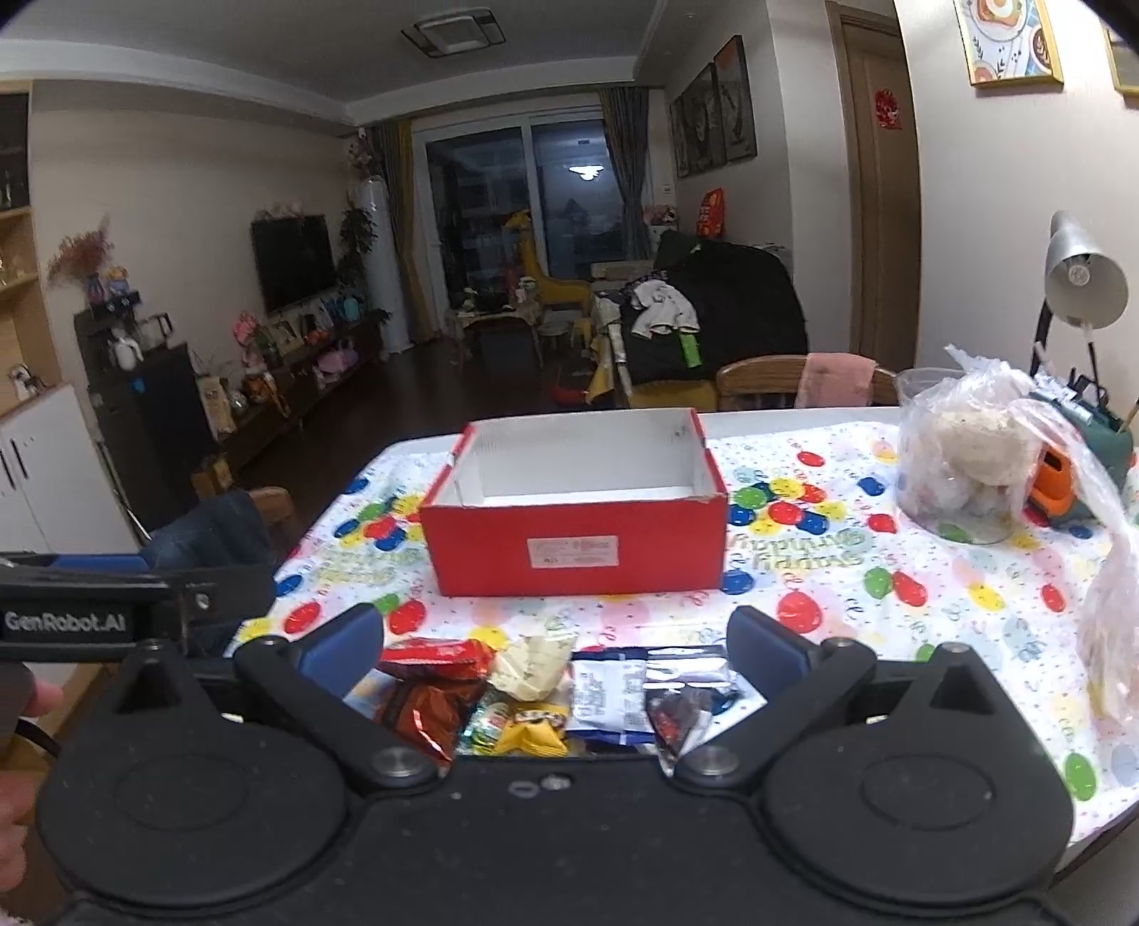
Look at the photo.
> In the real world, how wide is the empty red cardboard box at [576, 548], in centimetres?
About 27.5 cm.
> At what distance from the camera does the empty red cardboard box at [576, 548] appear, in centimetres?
Around 48.0 cm.
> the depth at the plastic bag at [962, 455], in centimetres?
Somewhere near 46.5 cm.
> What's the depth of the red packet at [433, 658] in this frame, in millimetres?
That's 363 mm.
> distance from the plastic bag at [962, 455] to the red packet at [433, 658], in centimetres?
It comes to 57.1 cm.
